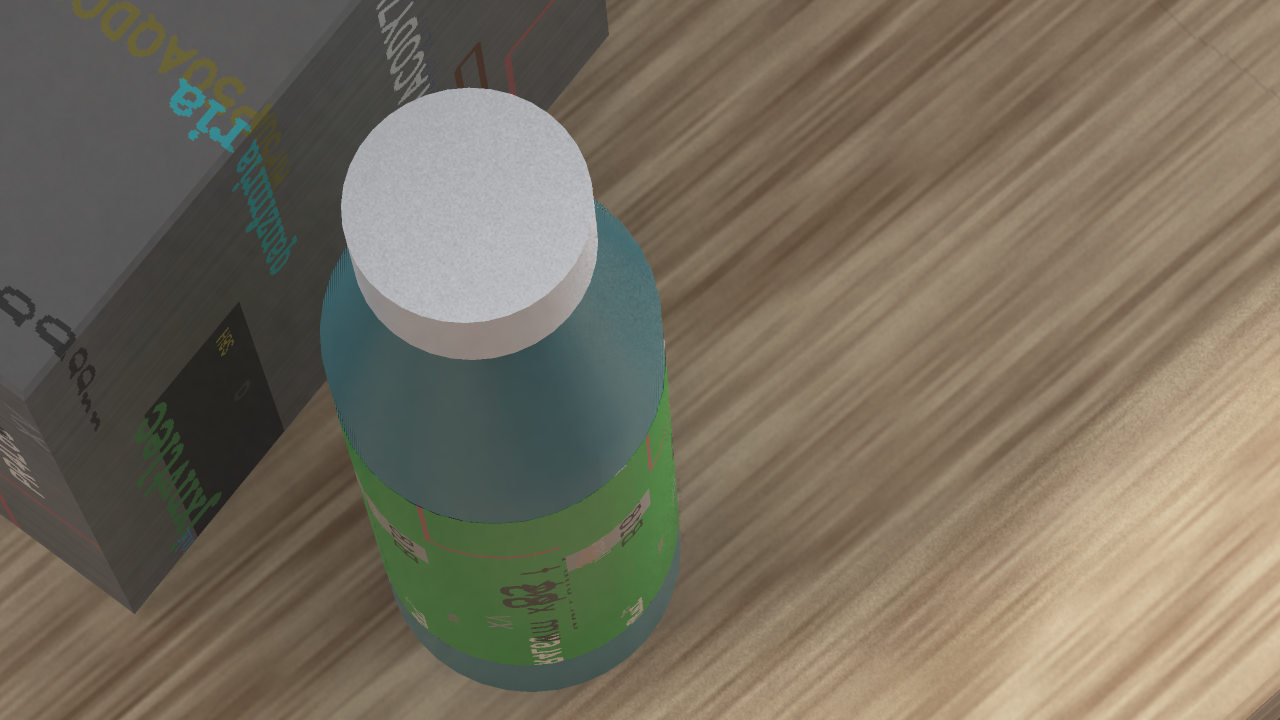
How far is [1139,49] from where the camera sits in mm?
665

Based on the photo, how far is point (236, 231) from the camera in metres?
0.577

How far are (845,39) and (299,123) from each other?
124mm

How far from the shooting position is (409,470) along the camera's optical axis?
1.781 feet

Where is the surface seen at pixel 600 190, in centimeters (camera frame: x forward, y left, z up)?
(66.0, 0.6, 2.6)

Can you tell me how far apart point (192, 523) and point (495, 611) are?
64 mm

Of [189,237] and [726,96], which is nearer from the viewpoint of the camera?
[189,237]

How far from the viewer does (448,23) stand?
600mm

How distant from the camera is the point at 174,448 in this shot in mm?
609

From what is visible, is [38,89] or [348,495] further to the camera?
[348,495]

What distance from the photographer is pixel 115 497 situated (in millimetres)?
600

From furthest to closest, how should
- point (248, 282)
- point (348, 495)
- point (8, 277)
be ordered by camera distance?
point (348, 495)
point (248, 282)
point (8, 277)

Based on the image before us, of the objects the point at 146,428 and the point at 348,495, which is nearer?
the point at 146,428

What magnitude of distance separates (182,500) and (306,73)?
8.9 cm

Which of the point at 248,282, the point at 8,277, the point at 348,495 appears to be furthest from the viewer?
the point at 348,495

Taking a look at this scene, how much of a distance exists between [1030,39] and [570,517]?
14.5 cm

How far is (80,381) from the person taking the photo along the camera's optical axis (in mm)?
560

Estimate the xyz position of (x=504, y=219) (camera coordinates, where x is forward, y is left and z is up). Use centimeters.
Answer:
(50.8, 1.6, 1.7)

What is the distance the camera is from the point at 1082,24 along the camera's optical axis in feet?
2.187

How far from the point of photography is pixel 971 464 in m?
0.643

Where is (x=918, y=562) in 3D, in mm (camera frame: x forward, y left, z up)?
(638, -41, -30)

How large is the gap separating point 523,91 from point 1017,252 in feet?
0.260

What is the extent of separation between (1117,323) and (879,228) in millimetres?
39
